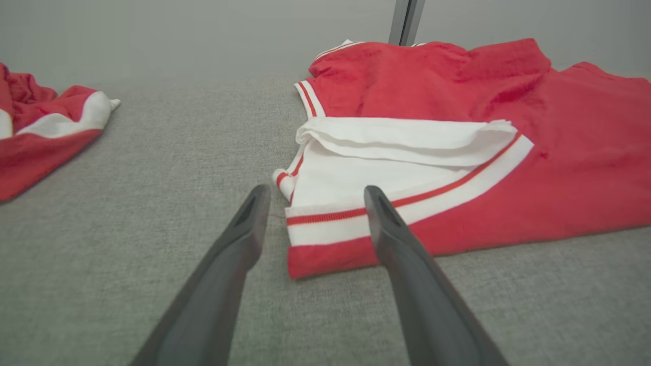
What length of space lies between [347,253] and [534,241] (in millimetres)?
104

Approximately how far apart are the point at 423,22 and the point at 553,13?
0.327 metres

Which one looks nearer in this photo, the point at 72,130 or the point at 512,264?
the point at 512,264

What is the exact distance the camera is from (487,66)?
0.252 m

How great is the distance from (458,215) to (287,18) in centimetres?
54.7

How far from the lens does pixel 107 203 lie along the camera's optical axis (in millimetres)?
144

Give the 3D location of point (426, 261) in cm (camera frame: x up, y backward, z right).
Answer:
(-2.3, -6.9, 2.9)

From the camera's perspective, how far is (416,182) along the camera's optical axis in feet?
0.483

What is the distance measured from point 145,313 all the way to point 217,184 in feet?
0.246

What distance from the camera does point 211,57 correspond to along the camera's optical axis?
55.3 centimetres

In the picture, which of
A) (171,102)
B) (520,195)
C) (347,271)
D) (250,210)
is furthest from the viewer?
(171,102)

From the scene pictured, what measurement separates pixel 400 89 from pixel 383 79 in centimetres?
1.8

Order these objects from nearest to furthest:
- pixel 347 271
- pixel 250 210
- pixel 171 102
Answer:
pixel 250 210 → pixel 347 271 → pixel 171 102

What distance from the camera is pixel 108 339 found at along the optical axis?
9.7 centimetres

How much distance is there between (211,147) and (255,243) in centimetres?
12.3

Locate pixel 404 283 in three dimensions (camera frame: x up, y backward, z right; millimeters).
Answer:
(-29, -68, 22)

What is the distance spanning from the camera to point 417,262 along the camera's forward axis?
6.9 centimetres

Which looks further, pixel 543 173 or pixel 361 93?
pixel 361 93

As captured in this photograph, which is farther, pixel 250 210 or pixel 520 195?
pixel 520 195

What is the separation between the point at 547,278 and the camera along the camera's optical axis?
11.7cm

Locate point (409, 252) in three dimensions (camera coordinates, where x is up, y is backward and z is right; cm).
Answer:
(-2.2, -7.2, 2.5)

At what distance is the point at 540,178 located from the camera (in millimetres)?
152

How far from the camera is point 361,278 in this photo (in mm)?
117
